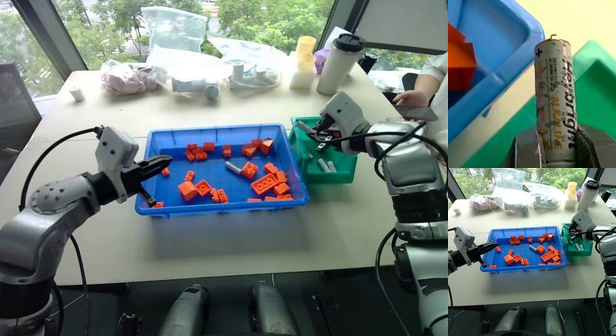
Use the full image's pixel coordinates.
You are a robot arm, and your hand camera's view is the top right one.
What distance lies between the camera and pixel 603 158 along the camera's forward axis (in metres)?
0.07

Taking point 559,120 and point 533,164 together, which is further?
point 559,120

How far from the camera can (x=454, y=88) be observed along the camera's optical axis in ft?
0.63

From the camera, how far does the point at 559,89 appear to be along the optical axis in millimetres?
99

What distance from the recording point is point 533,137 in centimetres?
8.5

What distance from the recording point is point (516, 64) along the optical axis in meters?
0.15

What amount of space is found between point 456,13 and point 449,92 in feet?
0.18

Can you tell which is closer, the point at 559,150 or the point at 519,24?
the point at 559,150

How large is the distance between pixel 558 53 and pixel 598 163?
1.95 inches

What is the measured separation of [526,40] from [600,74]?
0.148ft

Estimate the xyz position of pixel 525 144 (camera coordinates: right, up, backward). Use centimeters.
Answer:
(-0.2, -1.7, -8.0)

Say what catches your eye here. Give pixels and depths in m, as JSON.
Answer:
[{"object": "battery", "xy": [554, 110], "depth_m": 0.095}]

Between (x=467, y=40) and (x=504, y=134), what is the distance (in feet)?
0.35

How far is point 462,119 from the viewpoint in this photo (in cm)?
12.9

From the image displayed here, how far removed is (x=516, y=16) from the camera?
0.560 feet

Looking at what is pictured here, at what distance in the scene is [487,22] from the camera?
0.19 metres

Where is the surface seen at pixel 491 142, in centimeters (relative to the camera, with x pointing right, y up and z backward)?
(-1.7, -2.5, -11.9)

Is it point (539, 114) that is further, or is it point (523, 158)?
point (539, 114)
